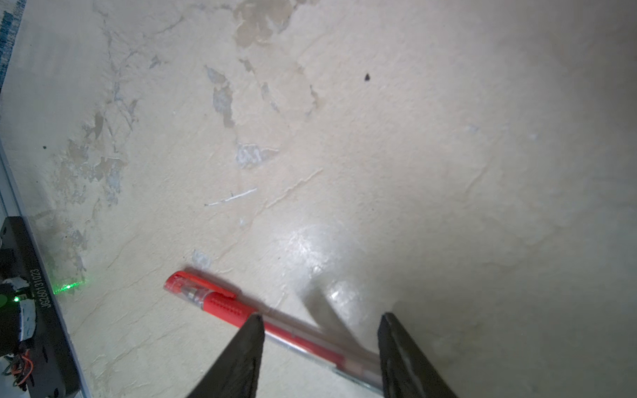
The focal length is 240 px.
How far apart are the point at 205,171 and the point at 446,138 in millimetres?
129

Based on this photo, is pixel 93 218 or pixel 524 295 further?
pixel 93 218

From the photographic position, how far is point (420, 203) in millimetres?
92

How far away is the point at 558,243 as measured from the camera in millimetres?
75

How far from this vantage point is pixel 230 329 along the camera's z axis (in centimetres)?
13.5

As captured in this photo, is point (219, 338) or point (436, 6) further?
point (219, 338)

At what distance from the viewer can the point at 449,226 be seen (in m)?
0.088

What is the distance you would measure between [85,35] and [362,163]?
0.273 metres

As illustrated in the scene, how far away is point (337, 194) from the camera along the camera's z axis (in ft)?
0.352

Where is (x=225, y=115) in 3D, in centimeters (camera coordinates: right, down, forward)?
(-5.3, -4.5, 13.6)

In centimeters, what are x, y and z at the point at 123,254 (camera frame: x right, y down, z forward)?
(-14.8, 3.9, 18.2)

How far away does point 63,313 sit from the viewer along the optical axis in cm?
22.5

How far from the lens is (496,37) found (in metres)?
0.081

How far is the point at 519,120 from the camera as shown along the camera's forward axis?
0.079m

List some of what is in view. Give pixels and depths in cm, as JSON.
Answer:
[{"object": "cap", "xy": [187, 286], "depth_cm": 14.1}, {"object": "pen", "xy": [222, 304], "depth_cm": 12.6}]

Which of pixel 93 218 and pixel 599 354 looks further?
pixel 93 218

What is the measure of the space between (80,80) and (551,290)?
34.0cm

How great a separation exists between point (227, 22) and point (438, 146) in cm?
13.2
